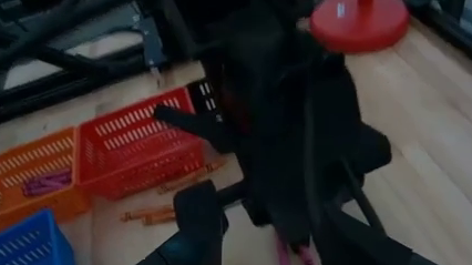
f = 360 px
**Question:** In this wrist-cam shot, should you move up or down to point straight at the blue basket at (x=20, y=263)? Answer in a sentence.
**Answer:** Go down.

**Question:** Along the direction of approach, how far does the blue basket at (x=20, y=263) lie ahead of the tips? Answer in a sentence.
**Answer:** I'd say 237 millimeters.

**Question:** Does reaching the blue basket at (x=20, y=263) mean moving the hand left or right? Tell me briefly.
**Answer:** Left, as far as I can tell.

